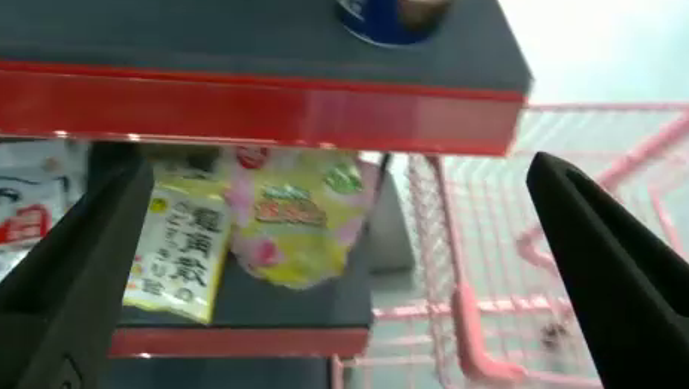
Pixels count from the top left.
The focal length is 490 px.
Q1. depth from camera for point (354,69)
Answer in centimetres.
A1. 26.2

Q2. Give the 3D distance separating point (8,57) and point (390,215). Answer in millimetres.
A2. 1113

